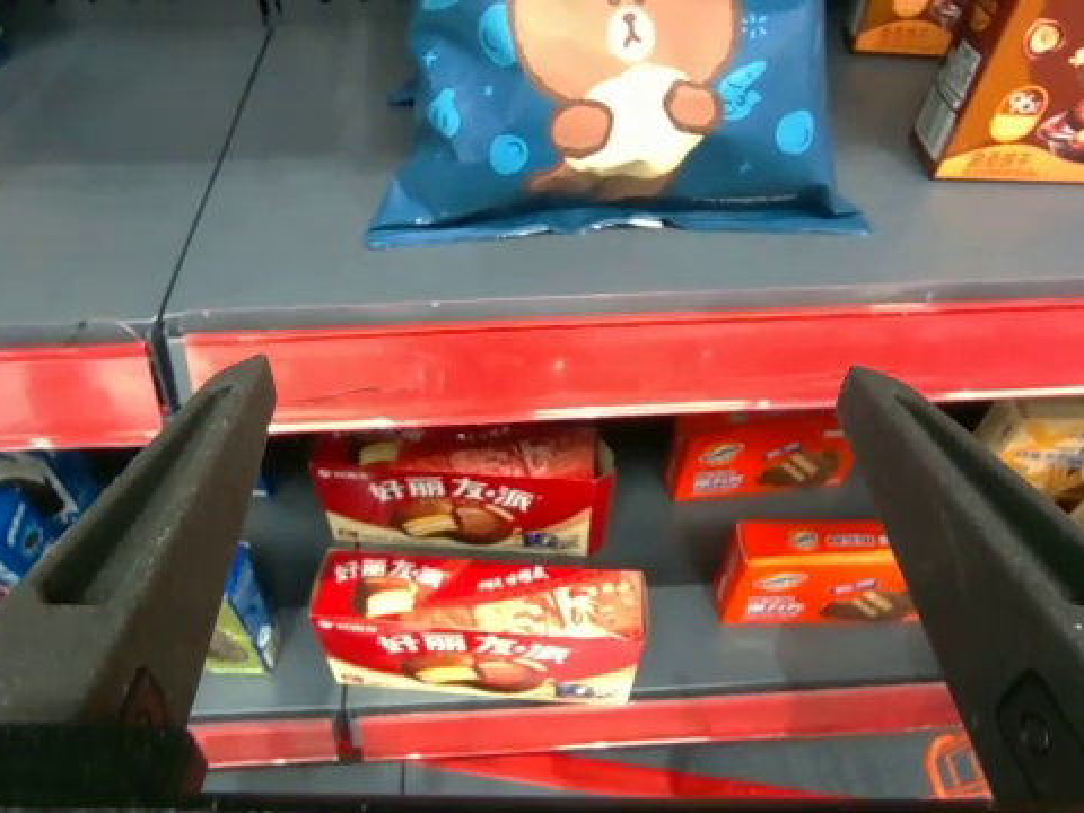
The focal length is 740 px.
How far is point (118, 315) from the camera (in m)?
0.269
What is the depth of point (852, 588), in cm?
55.8
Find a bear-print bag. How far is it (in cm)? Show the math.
Location: (615, 111)
Opposite edges: (417, 123), (825, 110)
Size in pixels = √((825 - 417)² + (123 - 110)²) = 408 px
True size ≈ 14.8 cm
Depth = focal length · true size / size in pixels = 740 · 14.8 / 408 = 26.8 cm
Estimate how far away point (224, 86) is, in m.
0.378
